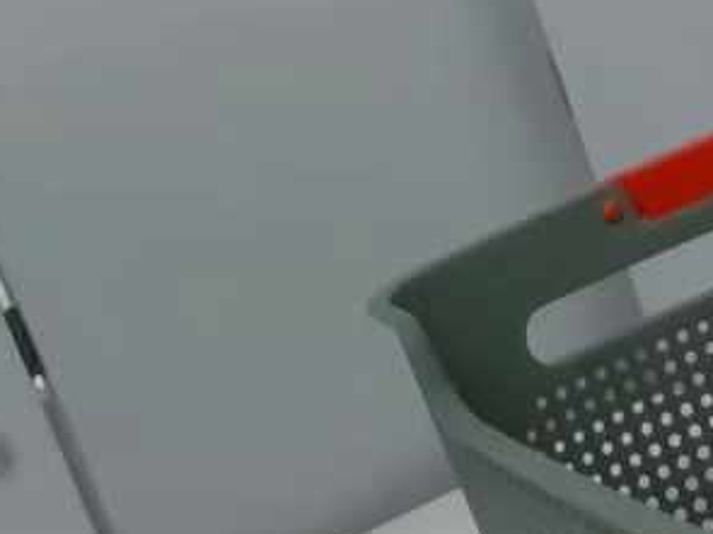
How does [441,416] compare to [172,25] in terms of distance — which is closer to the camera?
[441,416]

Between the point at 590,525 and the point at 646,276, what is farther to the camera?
the point at 646,276

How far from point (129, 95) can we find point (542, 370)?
1.025 ft

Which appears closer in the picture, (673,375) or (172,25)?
(673,375)

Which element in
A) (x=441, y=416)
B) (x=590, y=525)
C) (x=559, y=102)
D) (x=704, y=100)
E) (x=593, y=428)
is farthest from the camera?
(x=559, y=102)

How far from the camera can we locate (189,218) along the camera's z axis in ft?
2.76

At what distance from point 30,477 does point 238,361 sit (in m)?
0.14

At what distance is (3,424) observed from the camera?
2.695 feet

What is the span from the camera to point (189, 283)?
2.777 feet

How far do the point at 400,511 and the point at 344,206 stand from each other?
186mm

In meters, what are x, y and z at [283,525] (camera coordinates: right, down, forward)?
(-0.043, 0.153, 0.876)

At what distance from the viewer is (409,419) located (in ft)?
2.94

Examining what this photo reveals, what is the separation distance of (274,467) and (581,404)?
27.6cm

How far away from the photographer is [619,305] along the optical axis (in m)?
0.95

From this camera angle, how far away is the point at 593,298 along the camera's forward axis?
37.12 inches

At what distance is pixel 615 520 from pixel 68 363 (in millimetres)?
478

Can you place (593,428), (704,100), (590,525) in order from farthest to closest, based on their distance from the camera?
(704,100), (593,428), (590,525)

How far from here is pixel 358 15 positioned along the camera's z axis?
2.831ft

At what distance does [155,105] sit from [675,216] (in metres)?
0.32

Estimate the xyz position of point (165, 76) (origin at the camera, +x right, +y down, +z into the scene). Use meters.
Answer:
(-0.109, -0.109, 0.829)

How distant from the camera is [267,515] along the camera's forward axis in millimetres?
873

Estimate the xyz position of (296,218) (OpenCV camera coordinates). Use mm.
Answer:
(-35, -28, 863)

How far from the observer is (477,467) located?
0.53 m
